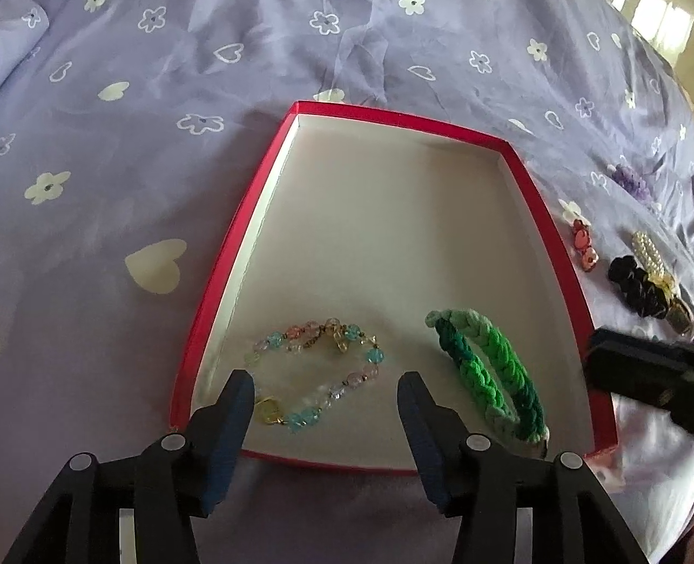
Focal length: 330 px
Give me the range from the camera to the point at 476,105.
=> 13.9 inches
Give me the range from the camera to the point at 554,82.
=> 17.1 inches
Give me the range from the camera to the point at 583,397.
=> 5.9 inches
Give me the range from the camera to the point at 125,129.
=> 8.8 inches
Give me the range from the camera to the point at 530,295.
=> 8.0 inches
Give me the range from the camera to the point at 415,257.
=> 8.2 inches
